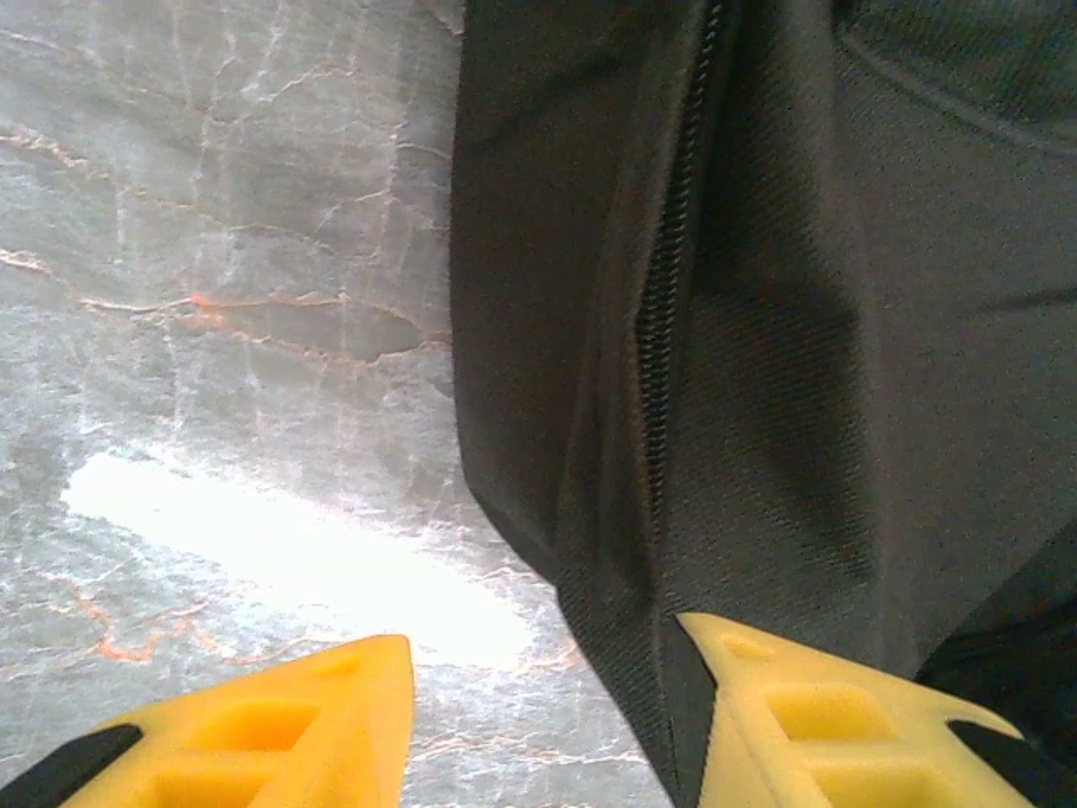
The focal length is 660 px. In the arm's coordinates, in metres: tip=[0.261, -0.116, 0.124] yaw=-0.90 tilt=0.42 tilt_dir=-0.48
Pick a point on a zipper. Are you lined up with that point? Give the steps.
Zipper: at (657, 320)
Spot straight below the gripper: (395, 423)
Gap right in the picture ≈ 0.027 m
Gap up in the picture ≈ 0.042 m
Picture right, in the arm's axes = (cos(yaw), sin(yaw)) = (cos(-0.90), sin(-0.90)) = (0.622, -0.783)
Picture up, in the arm's axes = (-sin(yaw), cos(yaw)) = (0.783, 0.622)
Move = gap right * picture right + gap up * picture up = 0.027 * (0.622, -0.783) + 0.042 * (0.783, 0.622) = (0.050, 0.005) m
Target = tip + move = (0.261, -0.116) + (0.050, 0.005) = (0.311, -0.111) m
Length of the move = sqrt(0.050^2 + 0.005^2) = 0.050 m
Lined up (within 0.02 m)? 0.050 >= 0.02, so no
